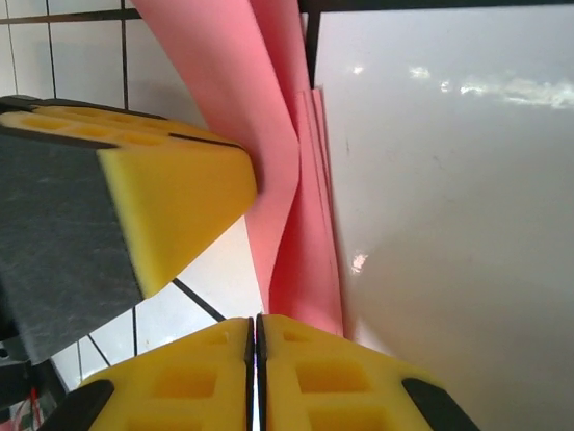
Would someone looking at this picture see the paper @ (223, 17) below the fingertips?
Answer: No.
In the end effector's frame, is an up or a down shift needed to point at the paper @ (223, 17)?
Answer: Up.
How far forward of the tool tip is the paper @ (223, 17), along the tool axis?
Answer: 0.050 m.
